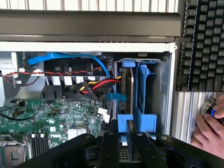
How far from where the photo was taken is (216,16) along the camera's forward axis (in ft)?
0.979

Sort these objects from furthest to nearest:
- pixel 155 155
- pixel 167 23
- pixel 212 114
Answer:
pixel 212 114
pixel 167 23
pixel 155 155

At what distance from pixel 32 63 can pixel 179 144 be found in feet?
0.631

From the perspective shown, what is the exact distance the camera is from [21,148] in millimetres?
338

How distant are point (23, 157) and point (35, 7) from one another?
0.365m

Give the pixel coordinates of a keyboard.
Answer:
[201, 42]

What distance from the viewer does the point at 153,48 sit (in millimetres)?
165

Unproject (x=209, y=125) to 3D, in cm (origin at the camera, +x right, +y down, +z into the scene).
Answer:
(24.3, 10.1, 34.0)

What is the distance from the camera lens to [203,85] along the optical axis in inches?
12.61

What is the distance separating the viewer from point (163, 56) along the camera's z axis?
7.15 inches

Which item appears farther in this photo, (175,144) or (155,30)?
(155,30)

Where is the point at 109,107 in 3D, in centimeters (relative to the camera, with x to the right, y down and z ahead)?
(-0.6, 4.2, 26.6)

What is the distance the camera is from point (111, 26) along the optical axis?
0.159m

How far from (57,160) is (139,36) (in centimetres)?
14.7

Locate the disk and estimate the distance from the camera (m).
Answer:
[128, 88], 0.191 m

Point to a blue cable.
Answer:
(56, 55)

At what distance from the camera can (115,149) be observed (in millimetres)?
80

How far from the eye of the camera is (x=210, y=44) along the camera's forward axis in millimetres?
308

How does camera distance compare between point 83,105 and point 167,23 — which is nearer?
point 167,23

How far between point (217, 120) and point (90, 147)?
1.201ft
